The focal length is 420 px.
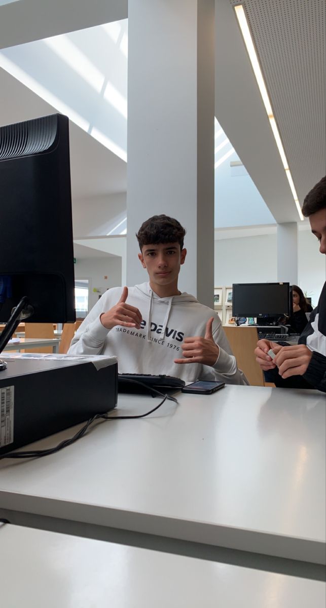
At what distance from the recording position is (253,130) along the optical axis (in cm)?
452

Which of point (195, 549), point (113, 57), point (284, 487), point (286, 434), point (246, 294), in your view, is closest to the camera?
point (195, 549)

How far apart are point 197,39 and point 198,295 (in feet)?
4.31

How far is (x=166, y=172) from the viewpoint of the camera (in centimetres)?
216

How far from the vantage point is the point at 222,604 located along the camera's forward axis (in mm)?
321

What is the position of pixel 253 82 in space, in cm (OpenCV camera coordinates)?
(78, -191, 361)

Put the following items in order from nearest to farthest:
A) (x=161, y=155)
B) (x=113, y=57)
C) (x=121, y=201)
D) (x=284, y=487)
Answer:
(x=284, y=487), (x=161, y=155), (x=113, y=57), (x=121, y=201)

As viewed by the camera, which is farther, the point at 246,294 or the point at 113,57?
the point at 113,57

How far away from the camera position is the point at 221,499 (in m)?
0.44

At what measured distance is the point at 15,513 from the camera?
466 millimetres

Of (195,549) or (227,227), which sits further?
(227,227)

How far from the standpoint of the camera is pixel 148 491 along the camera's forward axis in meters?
0.45

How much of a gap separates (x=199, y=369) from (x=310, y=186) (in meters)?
5.55

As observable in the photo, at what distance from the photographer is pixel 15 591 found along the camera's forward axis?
34cm

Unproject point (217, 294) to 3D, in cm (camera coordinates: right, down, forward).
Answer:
(132, -23, 1019)

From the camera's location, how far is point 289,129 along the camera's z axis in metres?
4.49

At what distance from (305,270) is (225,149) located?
12.8 ft

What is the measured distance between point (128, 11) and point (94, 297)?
31.9ft

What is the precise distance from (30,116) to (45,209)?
15.4 ft

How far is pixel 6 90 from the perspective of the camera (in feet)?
13.5

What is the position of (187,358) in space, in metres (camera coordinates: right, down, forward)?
(0.07, 0.16, 1.21)

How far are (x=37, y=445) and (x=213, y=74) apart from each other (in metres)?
2.39

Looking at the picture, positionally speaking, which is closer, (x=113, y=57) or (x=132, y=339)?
(x=132, y=339)
